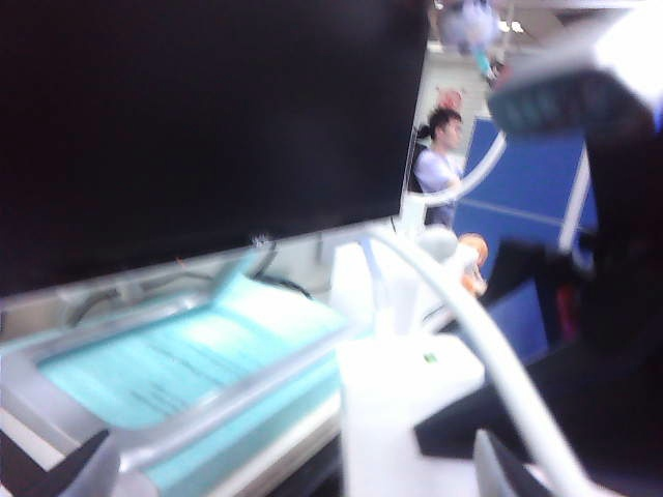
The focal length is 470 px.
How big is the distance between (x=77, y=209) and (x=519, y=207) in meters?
2.348

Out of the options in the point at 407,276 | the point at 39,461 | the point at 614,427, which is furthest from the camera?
the point at 407,276

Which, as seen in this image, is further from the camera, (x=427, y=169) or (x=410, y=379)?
(x=427, y=169)

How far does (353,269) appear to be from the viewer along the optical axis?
58.3cm

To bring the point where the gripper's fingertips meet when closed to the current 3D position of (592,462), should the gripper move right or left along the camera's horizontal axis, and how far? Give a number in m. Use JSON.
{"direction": "right", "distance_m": 0.079}

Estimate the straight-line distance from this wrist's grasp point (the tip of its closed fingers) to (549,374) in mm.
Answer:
80

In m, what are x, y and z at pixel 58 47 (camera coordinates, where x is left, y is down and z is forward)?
(0.117, -0.084, 0.196)

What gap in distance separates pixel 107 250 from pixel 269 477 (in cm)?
16.7

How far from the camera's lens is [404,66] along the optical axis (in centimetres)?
48.0

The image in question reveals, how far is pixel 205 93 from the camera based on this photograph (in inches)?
10.60

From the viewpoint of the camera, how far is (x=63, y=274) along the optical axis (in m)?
0.222

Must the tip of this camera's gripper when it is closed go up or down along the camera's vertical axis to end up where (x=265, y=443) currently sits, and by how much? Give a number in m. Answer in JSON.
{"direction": "down", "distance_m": 0.084}

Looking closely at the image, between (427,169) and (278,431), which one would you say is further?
(427,169)

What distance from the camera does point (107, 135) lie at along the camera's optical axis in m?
0.224

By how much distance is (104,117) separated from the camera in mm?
220

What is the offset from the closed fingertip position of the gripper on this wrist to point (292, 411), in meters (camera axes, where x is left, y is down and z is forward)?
(0.023, 0.072, 0.225)

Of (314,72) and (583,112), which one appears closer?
(583,112)

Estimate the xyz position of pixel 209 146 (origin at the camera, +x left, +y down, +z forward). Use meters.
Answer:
(0.078, -0.062, 0.281)

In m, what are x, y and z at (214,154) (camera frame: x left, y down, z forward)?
(0.076, -0.058, 0.286)

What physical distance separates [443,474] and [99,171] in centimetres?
19.8

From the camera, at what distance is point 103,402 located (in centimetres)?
27.7

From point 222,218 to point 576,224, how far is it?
222.3cm

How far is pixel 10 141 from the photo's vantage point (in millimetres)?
189

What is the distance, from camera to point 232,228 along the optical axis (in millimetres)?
314

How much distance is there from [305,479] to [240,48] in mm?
278

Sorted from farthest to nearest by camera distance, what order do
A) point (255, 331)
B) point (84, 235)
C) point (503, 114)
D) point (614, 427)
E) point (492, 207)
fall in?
point (492, 207), point (255, 331), point (84, 235), point (503, 114), point (614, 427)

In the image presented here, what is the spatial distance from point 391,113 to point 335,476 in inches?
13.25
